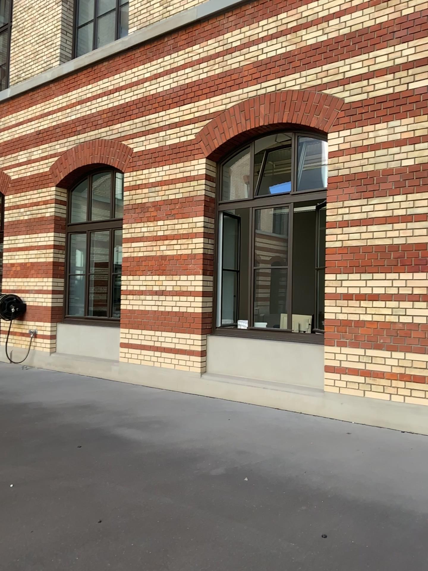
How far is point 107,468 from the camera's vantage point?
3.64 meters

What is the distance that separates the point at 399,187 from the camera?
4758 mm

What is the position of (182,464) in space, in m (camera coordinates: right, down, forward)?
(-0.25, 1.42, 3.76)

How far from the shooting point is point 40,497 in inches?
124

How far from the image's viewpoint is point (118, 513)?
295 centimetres

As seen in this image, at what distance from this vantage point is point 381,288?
4.89 metres

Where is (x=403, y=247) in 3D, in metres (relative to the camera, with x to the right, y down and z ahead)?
(1.86, -0.36, 4.68)

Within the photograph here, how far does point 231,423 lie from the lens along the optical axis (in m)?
4.84

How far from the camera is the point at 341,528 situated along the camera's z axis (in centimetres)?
278

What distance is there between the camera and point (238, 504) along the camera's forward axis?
121 inches

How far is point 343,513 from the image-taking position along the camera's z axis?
9.72 ft

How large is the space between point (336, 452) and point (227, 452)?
0.92 metres

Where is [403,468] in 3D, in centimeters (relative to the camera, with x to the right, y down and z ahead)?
(145, 142, 365)

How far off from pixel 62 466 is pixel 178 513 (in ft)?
3.93
